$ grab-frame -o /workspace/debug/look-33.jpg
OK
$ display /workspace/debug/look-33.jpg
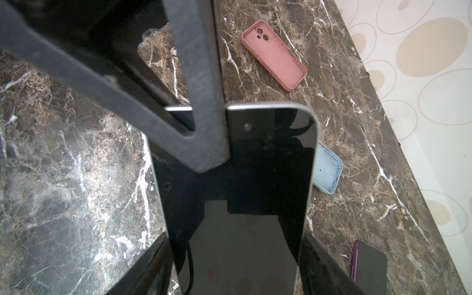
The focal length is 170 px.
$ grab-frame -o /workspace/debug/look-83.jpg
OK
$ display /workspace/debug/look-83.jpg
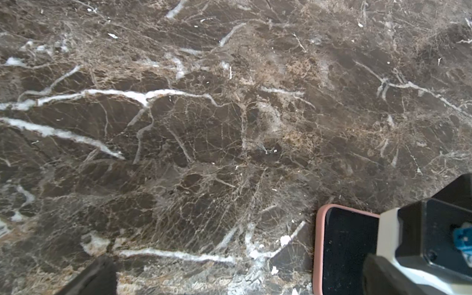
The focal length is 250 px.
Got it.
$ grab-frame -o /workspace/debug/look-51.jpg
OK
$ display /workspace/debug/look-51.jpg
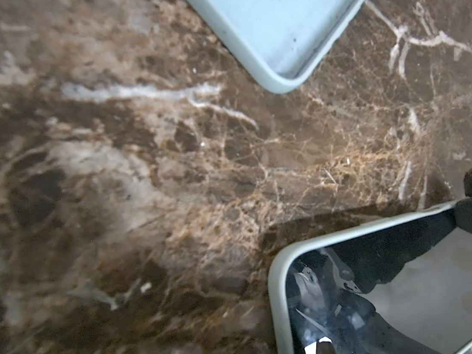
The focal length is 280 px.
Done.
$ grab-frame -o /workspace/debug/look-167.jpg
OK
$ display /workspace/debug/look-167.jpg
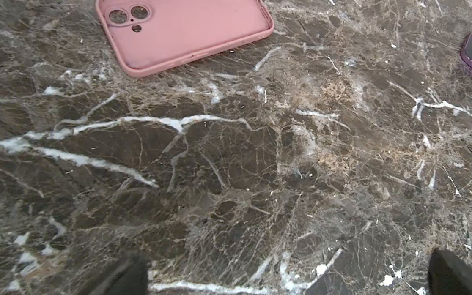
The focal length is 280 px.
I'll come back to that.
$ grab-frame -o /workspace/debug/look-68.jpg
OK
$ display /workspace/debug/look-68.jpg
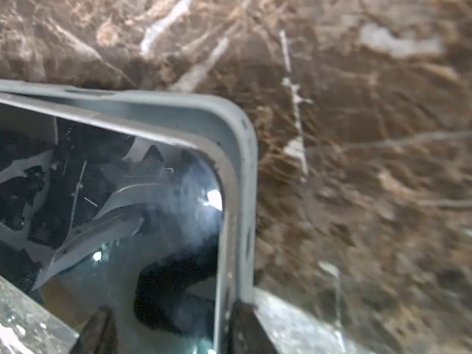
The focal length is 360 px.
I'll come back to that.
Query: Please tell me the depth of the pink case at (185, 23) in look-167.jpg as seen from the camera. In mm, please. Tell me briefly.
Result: It's 266 millimeters away.
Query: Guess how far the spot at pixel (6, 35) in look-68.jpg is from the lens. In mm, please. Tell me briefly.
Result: About 117 millimeters.
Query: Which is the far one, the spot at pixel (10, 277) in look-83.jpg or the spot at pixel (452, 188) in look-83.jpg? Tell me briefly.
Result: My answer is the spot at pixel (452, 188) in look-83.jpg.
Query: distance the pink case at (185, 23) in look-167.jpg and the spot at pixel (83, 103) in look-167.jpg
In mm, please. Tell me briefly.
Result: 105 millimeters or so.
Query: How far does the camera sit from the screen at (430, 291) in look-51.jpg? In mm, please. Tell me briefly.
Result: 124 millimeters, roughly.
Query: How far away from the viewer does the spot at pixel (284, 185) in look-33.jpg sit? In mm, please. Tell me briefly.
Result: Close to 74 millimeters.
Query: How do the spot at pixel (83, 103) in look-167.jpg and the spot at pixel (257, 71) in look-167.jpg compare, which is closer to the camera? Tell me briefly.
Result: The spot at pixel (83, 103) in look-167.jpg, I think.
